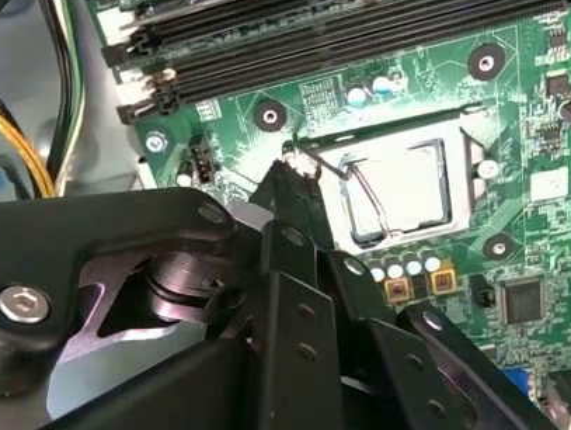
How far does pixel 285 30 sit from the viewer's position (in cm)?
18.6

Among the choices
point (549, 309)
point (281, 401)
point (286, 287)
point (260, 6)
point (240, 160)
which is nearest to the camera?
point (281, 401)

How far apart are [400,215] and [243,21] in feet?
0.300

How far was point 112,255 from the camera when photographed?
9.1 cm

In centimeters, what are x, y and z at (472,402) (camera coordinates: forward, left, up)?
(10.8, -3.6, -3.6)

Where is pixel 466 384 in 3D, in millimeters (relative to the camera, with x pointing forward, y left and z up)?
(110, -35, -33)

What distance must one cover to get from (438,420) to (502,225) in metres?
0.156

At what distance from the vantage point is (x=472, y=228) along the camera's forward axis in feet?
0.737

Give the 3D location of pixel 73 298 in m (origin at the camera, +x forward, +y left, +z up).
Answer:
(0.077, 0.030, -0.012)

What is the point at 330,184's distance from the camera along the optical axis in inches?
8.28

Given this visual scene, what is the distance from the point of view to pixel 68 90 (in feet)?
0.626

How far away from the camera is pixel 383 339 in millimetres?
99

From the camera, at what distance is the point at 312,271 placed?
114 millimetres

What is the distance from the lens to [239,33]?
0.618 feet

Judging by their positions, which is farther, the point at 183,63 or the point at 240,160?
the point at 240,160

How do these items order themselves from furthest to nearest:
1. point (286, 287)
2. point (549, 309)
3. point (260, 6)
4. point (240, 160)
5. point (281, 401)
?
point (549, 309) → point (240, 160) → point (260, 6) → point (286, 287) → point (281, 401)

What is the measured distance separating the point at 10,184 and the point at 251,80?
0.113 m

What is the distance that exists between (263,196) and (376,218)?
0.075 m

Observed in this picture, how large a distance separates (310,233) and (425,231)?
96 millimetres

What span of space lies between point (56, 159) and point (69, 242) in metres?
0.124

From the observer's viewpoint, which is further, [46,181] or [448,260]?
[448,260]

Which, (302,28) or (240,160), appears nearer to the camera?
(302,28)

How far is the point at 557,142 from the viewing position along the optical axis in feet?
0.682
